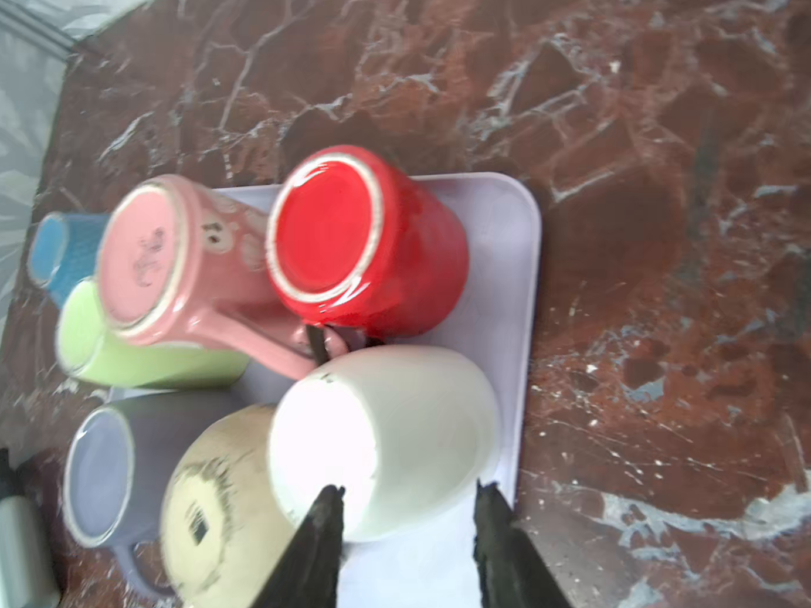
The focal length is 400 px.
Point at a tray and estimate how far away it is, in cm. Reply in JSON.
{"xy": [408, 577], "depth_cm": 22.4}
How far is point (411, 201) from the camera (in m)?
0.186
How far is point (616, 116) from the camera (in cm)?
21.8
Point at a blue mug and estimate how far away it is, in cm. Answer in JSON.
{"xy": [68, 233], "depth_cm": 27.9}
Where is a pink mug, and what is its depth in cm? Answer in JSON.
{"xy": [185, 289], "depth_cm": 18.6}
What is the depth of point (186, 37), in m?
0.461
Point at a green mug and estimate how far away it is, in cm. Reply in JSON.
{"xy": [95, 355], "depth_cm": 23.5}
